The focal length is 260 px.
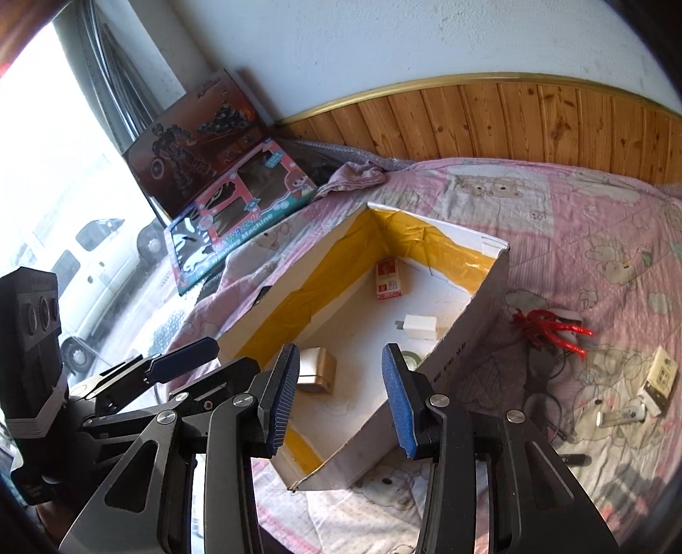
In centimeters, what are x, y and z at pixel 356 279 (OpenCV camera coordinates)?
(3.0, -0.5, 43.3)

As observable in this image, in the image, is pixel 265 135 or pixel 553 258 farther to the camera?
pixel 265 135

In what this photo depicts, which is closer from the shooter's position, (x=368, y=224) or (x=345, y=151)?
(x=368, y=224)

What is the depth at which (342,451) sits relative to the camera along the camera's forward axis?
0.17 metres

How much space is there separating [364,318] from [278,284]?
0.459 ft

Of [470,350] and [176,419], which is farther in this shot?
[470,350]

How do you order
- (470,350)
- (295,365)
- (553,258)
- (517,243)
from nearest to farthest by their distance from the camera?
(295,365)
(470,350)
(553,258)
(517,243)

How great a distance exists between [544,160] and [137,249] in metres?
5.15

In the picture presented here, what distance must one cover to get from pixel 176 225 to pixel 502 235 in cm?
89.3

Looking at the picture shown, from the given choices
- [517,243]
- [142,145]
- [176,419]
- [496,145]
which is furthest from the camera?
[142,145]

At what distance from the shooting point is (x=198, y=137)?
66.6 centimetres

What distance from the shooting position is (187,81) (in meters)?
0.58

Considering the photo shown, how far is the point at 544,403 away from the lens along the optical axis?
0.20 meters

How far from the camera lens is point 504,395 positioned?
0.23 m

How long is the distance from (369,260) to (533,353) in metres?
0.29

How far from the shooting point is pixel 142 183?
0.65 metres

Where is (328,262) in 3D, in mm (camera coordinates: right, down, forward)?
(-14, -29, 387)

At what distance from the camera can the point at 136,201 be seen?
11.017 ft

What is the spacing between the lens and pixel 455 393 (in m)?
0.27

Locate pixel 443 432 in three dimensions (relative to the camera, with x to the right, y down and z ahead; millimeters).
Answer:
(30, 43, 62)

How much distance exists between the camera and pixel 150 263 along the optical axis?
3745 mm

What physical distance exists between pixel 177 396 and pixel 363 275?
0.37 meters

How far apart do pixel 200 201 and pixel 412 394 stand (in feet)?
2.82
